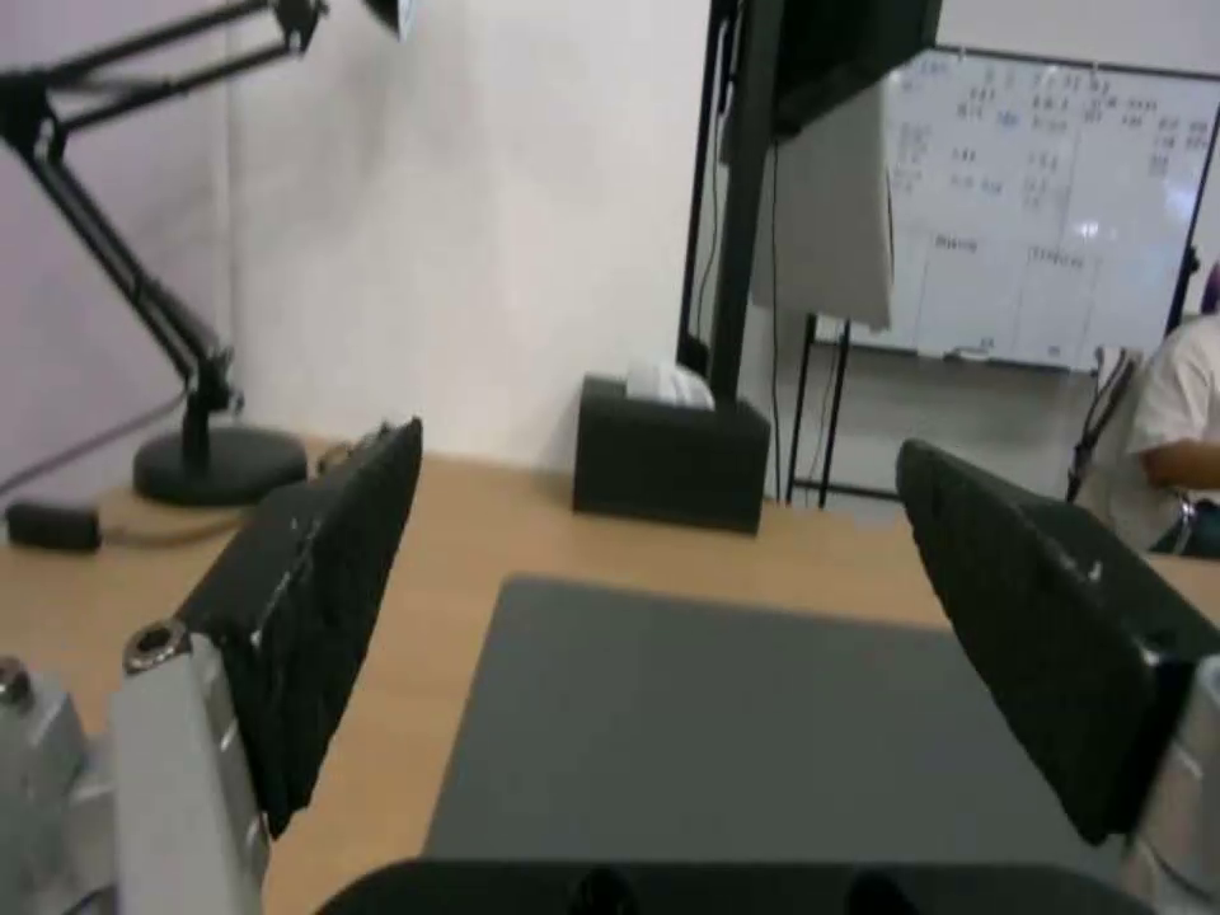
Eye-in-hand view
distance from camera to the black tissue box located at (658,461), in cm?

65.1 cm.

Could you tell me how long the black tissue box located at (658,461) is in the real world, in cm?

20.0 cm.

